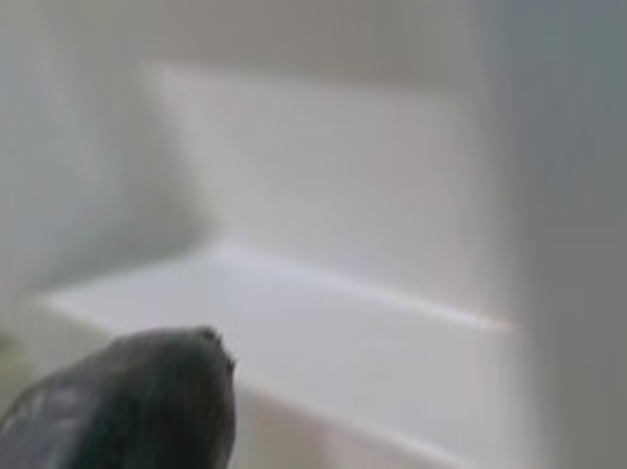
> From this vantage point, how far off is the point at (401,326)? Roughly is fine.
Approximately 0.39 meters
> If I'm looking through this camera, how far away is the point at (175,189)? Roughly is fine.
Approximately 0.48 meters
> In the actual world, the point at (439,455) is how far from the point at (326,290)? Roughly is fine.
Approximately 0.11 meters
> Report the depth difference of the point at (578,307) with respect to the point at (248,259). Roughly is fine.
Approximately -0.22 meters
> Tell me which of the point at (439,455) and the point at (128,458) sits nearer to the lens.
The point at (128,458)
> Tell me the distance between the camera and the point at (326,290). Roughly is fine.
Approximately 0.42 meters
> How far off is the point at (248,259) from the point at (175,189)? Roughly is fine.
Approximately 0.05 meters
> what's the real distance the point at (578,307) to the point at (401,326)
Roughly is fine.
Approximately 0.15 meters
